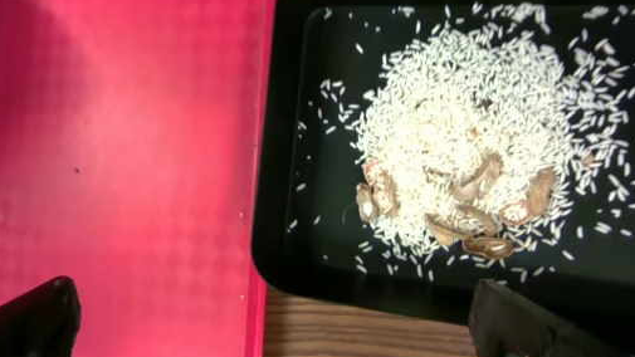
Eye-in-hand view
How far is the black tray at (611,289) from where the fingertips are, in cm? Digits only.
Answer:
22.1
